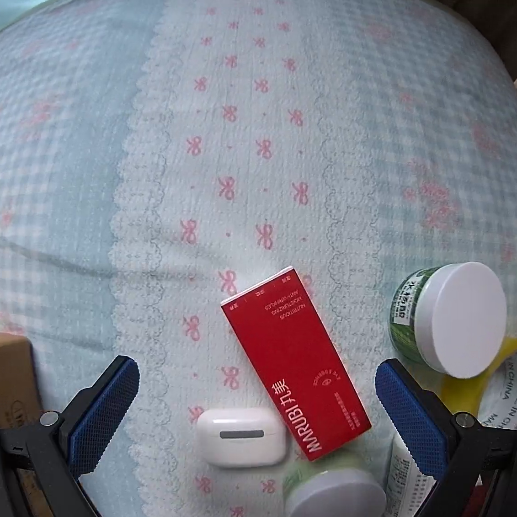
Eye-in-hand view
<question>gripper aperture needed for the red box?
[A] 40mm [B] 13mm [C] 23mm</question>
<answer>[A] 40mm</answer>
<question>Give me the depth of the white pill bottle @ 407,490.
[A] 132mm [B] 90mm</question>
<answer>[A] 132mm</answer>
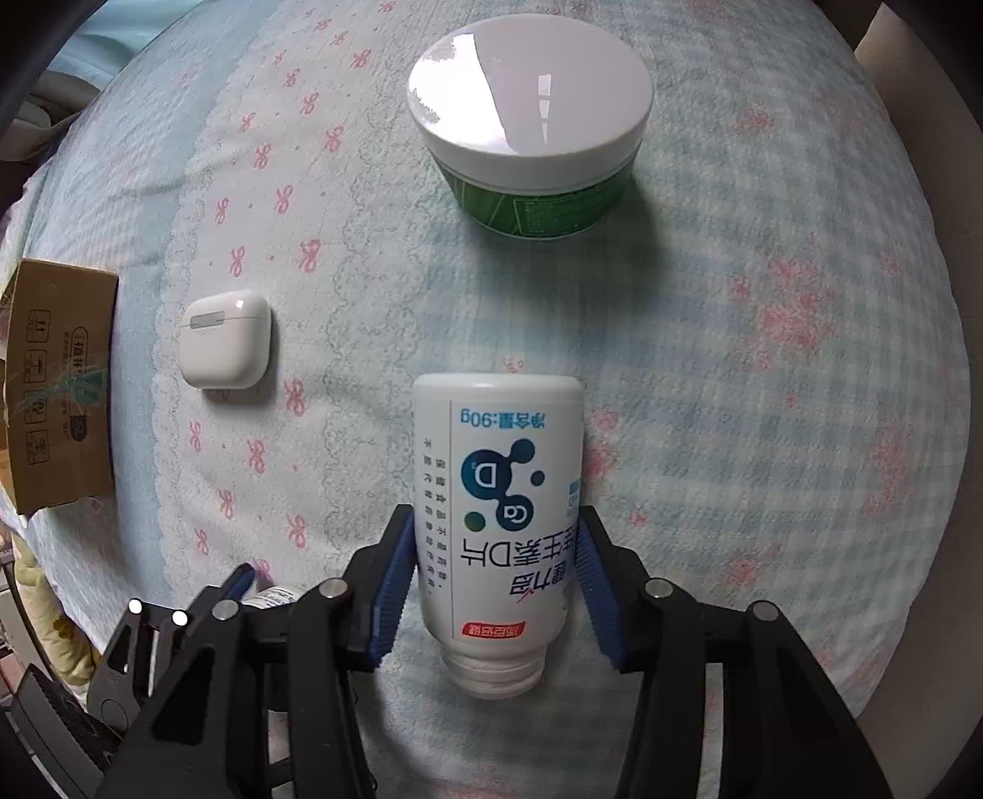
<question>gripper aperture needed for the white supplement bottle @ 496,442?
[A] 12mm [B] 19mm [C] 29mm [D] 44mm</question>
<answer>[D] 44mm</answer>
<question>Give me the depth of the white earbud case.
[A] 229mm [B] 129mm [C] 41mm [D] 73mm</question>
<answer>[B] 129mm</answer>
